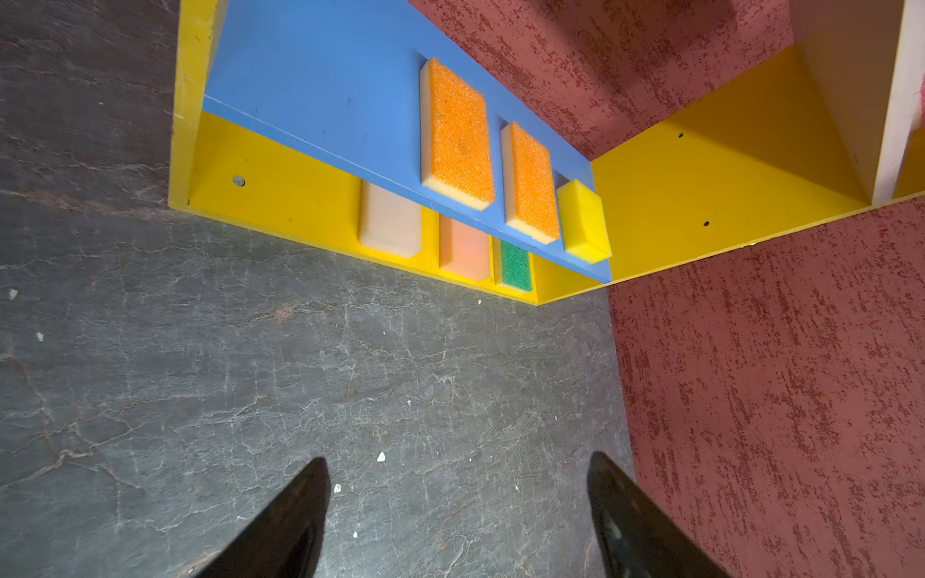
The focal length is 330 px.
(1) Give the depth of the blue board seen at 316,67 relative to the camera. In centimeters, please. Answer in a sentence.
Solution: The blue board seen at 316,67 appears at a camera distance of 23.1 centimeters.
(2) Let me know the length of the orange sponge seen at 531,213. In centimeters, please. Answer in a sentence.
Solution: Physically, the orange sponge seen at 531,213 is about 11.9 centimeters in length.
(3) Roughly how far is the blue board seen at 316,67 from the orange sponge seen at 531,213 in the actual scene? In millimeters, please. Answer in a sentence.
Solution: The straight-line distance between the blue board seen at 316,67 and the orange sponge seen at 531,213 is 221 millimeters.
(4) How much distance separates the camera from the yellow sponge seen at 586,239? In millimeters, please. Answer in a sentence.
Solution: The yellow sponge seen at 586,239 appears at a camera distance of 391 millimeters.
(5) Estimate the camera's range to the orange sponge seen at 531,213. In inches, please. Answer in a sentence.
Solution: The camera is separated from the orange sponge seen at 531,213 by 13.4 inches.
